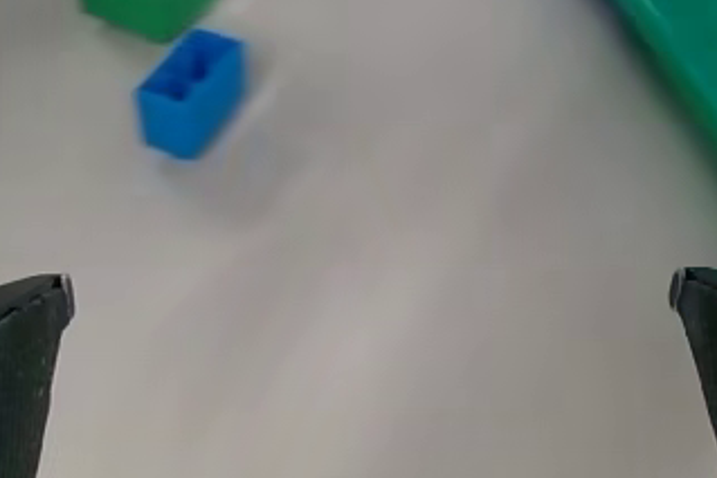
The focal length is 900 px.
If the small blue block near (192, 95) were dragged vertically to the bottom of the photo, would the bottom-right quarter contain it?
no
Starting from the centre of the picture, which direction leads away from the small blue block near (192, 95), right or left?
right
